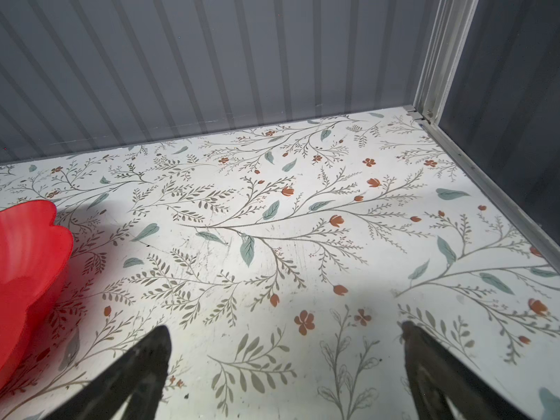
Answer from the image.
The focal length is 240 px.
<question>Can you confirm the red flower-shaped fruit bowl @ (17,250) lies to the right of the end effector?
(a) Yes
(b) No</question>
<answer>(b) No</answer>
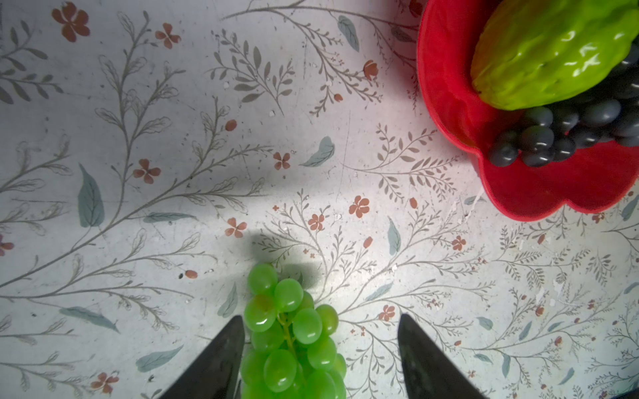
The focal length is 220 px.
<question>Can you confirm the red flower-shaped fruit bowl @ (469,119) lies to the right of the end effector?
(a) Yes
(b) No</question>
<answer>(a) Yes</answer>
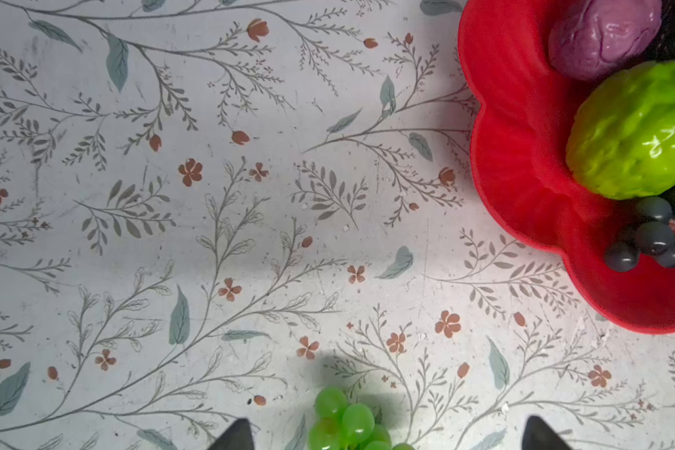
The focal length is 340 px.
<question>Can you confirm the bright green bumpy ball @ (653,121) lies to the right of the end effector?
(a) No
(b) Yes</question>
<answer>(b) Yes</answer>
